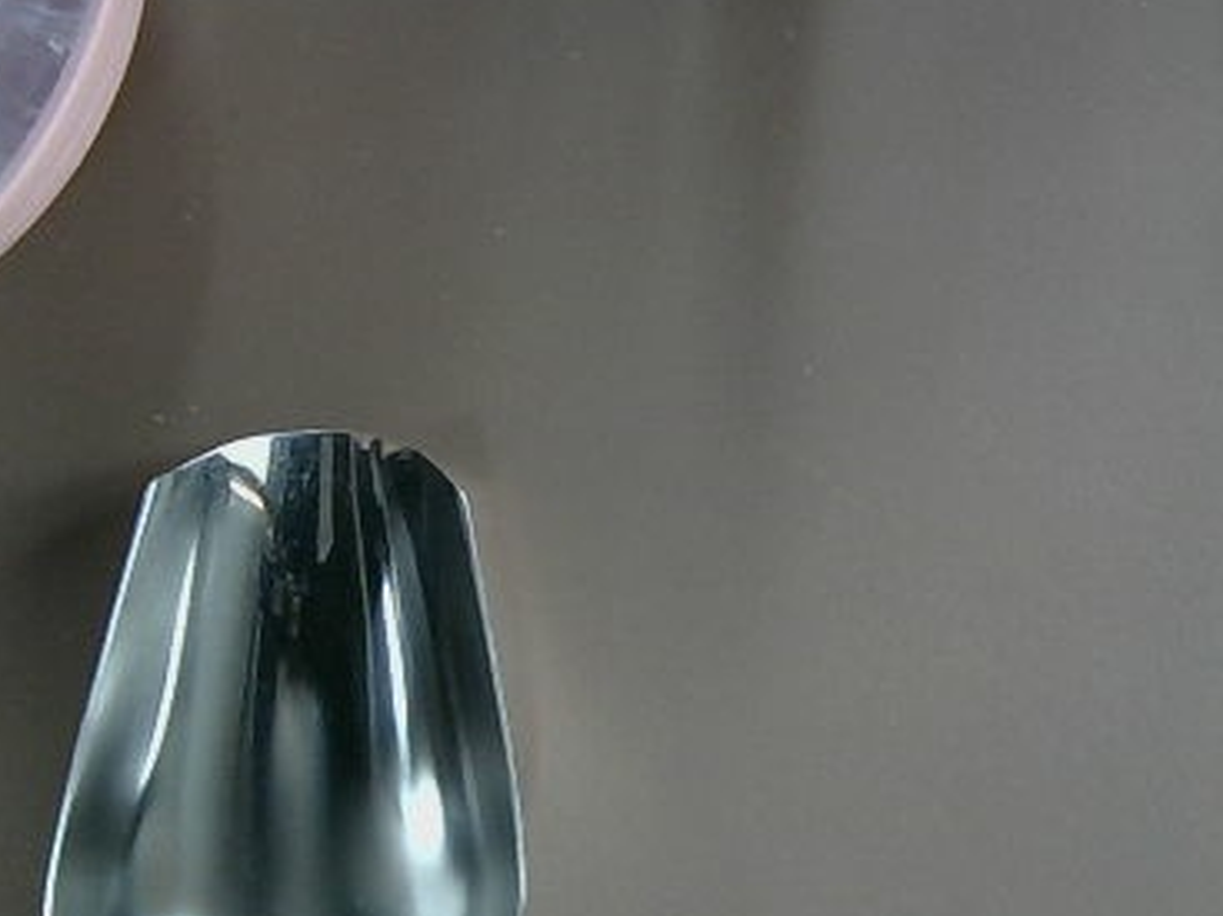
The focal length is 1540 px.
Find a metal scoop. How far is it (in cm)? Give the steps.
Location: (284, 891)
Endpoints: (72, 775), (523, 865)
Size in pixels = sqrt((523 - 72)^2 + (865 - 775)^2) = 460 px
Actual size ≈ 9.5 cm
Depth = focal length * actual size / size in pixels = 1540 * 9.5 / 460 = 31.8 cm
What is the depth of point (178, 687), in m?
0.325
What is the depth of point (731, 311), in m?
0.359
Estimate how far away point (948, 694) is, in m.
0.360
